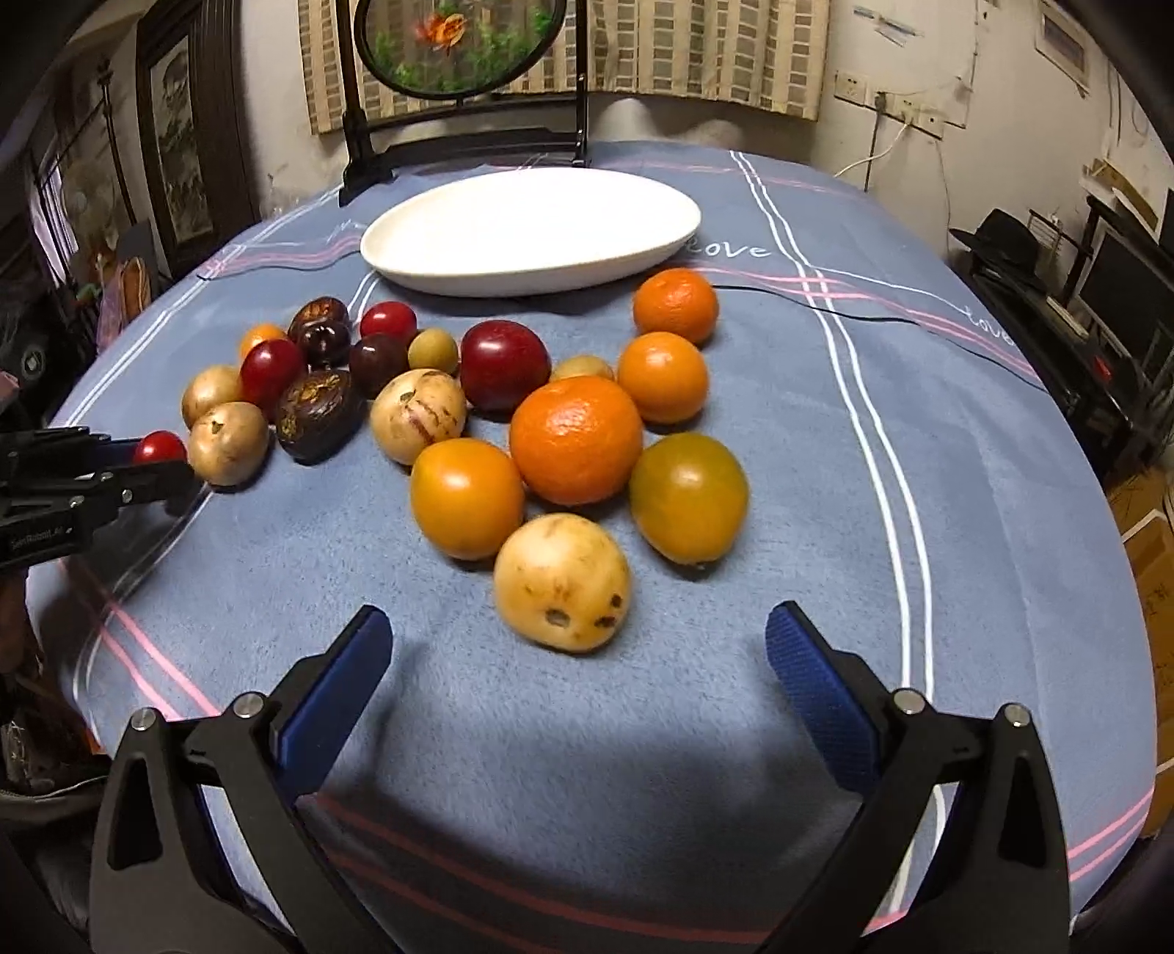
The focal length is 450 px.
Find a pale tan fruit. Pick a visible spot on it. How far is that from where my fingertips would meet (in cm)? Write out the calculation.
Where the fingertips would meet: pixel (584, 603), depth ≈ 12.9 cm
Pale tan fruit: pixel (560, 571), depth ≈ 10.9 cm
Forward = object depth - fingertip depth = 10.9 - 12.9 = -2.0 cm
Right of the fingertips ≈ -0.6 cm
Down from the fingertips ≈ -1.4 cm
Distance = √(forward² + right² + down²) = √((-2.0)² + (-0.6)² + (-1.4)²) = 2.5 cm
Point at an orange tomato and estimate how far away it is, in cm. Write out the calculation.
Location: (467, 488)
Opposite edges: (467, 438), (467, 560)
Size in the image = 560 - 438 = 122 px
Real size ≈ 3.8 cm
Distance = focal length × real size / size in the image = 450 × 3.8 / 122 = 14.0 cm
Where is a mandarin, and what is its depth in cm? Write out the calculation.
Location: (577, 435)
Opposite edges: (513, 457), (641, 425)
Size in the image = √((641 - 513)² + (457 - 425)²) = 132 px
Real size ≈ 4.2 cm
Distance = focal length × real size / size in the image = 450 × 4.2 / 132 = 14.3 cm
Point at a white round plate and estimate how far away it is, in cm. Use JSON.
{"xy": [515, 233], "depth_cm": 32.4}
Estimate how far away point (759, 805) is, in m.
0.090
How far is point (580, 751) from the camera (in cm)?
10.4
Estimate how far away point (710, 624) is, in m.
0.130
